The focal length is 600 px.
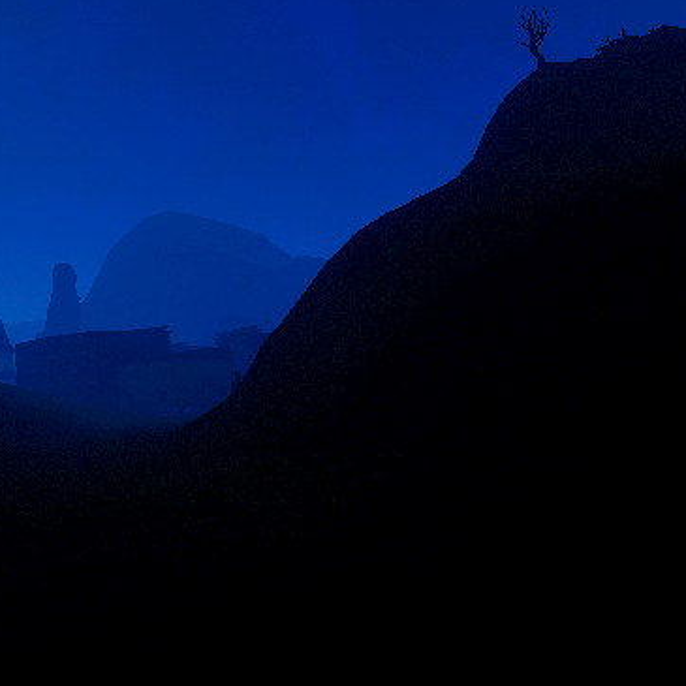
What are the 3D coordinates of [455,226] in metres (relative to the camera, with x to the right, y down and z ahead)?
(4.58, -4.70, 23.76)

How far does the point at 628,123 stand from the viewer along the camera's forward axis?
28654 mm

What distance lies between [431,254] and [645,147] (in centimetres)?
1084

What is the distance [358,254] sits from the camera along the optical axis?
30439 millimetres

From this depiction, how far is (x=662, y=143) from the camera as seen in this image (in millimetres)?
24001

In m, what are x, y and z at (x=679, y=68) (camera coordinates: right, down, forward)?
(18.40, -15.10, 30.37)

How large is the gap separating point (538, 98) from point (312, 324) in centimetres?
1964

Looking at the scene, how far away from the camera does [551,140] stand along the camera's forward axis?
31.5 meters

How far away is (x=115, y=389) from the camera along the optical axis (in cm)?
8584

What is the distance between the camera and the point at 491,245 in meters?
18.9

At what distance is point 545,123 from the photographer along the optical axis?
1299 inches

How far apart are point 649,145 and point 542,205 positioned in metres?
9.08

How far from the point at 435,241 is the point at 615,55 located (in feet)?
65.0

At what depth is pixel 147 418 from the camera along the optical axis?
6761 cm

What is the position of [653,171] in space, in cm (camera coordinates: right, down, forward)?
(860, -477, 1554)

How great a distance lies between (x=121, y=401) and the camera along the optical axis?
3312 inches
